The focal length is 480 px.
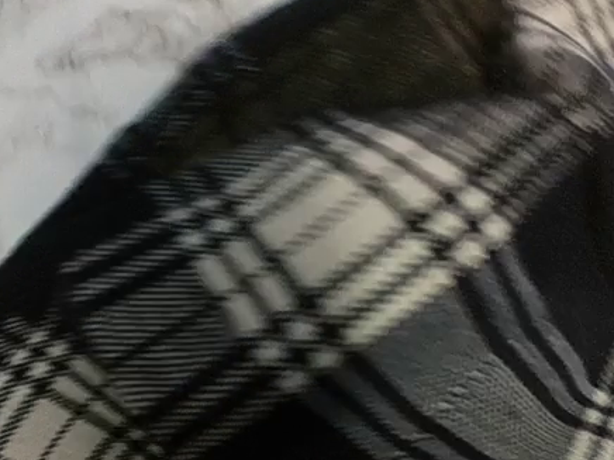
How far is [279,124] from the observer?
0.120m

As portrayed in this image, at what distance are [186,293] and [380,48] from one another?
0.083 metres

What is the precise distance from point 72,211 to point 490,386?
0.113 metres

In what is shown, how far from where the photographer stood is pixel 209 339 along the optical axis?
0.354ft

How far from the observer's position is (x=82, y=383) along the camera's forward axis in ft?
0.348

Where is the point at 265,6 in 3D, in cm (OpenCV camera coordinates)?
(-1.1, -6.3, 12.4)

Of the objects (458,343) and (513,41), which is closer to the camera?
(458,343)

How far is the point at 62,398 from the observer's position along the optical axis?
0.105 meters

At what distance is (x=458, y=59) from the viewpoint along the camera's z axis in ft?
0.413

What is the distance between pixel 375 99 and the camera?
12.2cm

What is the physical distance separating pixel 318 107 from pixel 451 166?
3.7cm

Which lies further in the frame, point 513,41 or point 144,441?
point 513,41

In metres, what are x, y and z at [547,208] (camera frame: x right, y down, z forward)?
(0.064, -0.006, 0.117)

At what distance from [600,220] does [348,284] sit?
0.251 feet

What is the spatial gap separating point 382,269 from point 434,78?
56 millimetres

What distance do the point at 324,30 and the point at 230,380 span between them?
3.74 inches

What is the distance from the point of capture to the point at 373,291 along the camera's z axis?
0.360 ft

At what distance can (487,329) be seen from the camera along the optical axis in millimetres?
107

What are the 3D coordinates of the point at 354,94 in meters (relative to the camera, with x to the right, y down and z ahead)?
(0.013, -0.036, 0.122)

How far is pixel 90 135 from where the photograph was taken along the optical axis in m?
0.116
